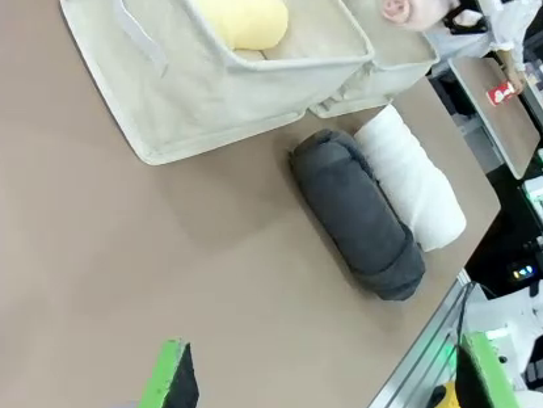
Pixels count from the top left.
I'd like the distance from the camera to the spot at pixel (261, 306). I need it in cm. 43.3 cm
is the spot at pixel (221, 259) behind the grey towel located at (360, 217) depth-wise no
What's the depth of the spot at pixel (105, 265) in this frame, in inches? 13.7 in
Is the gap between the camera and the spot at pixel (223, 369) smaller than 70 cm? yes
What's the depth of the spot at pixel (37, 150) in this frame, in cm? 34.8 cm
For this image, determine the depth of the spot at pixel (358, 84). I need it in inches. 24.5 in
